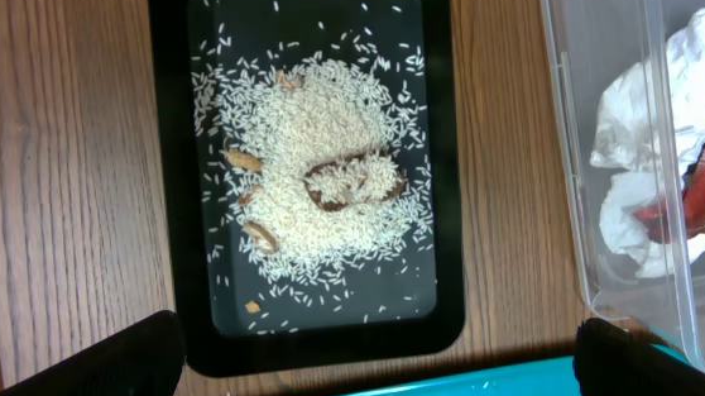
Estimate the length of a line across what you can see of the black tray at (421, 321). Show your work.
Real size ≈ 20.8 cm
Edges: (165, 169), (455, 154)
Size in the image = √((455 − 165)² + (169 − 154)²) = 290 px
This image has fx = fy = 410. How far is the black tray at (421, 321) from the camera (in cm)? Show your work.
Distance = focal length × real size ÷ size in the image = 410 × 20.8 ÷ 290 = 29.4 cm
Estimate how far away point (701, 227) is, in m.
0.29
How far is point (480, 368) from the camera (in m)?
0.32
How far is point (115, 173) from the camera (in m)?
0.28
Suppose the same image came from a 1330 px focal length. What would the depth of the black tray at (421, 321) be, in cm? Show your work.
Distance = focal length × real size ÷ size in the image = 1330 × 20.8 ÷ 290 = 95.4 cm
